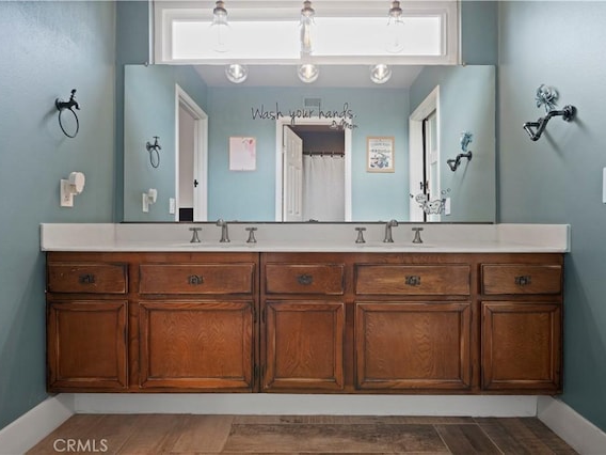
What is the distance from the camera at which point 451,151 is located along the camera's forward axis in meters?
2.32

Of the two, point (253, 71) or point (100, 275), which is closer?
point (100, 275)

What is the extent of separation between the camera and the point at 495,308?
177cm

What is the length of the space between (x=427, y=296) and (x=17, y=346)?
1701 millimetres

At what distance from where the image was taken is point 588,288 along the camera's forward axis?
1609mm

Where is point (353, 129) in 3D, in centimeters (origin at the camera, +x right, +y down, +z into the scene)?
(29, -56, 233)

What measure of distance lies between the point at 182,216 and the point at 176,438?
1148 millimetres

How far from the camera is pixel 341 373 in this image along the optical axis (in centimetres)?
178

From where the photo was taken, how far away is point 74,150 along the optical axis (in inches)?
78.1

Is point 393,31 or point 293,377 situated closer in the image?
point 293,377

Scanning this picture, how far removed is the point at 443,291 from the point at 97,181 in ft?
6.07

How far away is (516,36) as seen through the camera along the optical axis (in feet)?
6.93

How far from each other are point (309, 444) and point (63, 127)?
1787mm

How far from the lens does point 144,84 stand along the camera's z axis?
2363 millimetres

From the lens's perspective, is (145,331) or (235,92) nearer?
(145,331)

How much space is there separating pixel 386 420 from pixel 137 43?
7.97 feet

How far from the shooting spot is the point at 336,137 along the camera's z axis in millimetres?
2335

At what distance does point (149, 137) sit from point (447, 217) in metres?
1.78

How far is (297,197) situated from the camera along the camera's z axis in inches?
91.2

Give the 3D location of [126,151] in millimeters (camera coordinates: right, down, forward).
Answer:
(-1014, -439, 2347)

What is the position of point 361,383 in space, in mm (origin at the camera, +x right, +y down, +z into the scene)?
(256, 688, 1780)
